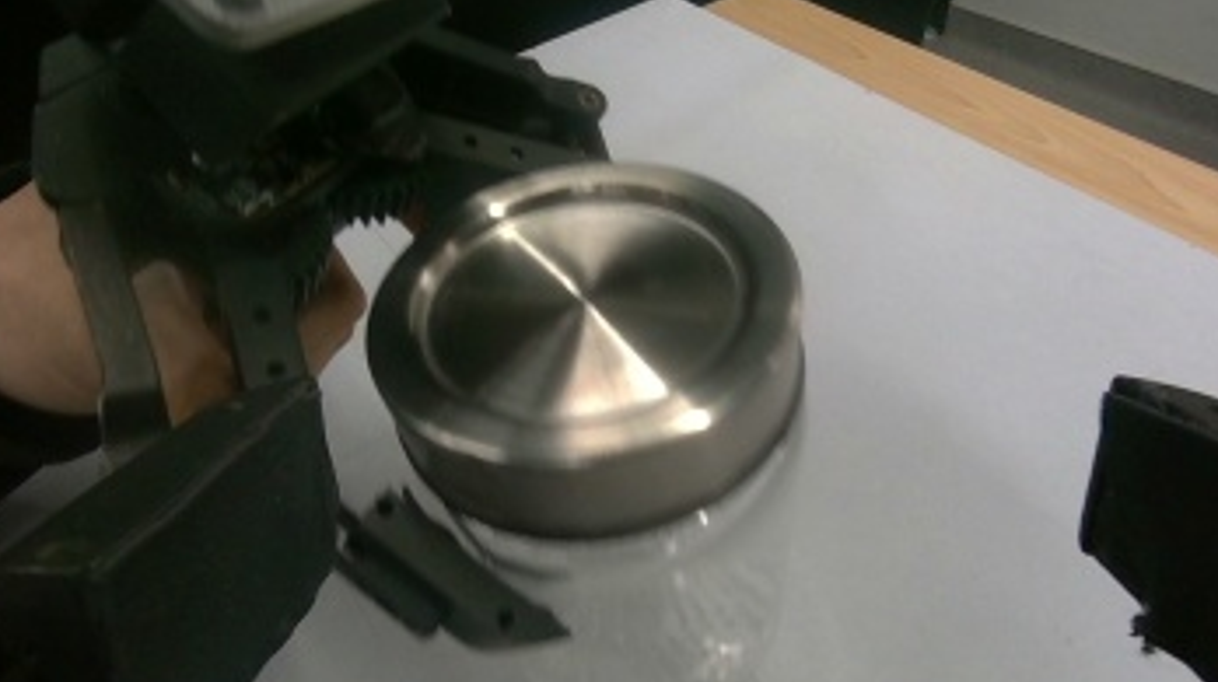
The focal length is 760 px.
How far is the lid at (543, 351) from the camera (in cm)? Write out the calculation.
Real span ≈ 6.9 cm
Opposite edges: (369, 351), (799, 351)
Span in pixels = 799 - 369 = 430 px
Distance = focal length · real span / span in pixels = 760 · 6.9 / 430 = 12.2 cm
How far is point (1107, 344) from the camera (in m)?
0.323
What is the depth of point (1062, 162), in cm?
43.5
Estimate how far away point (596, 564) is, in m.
0.122
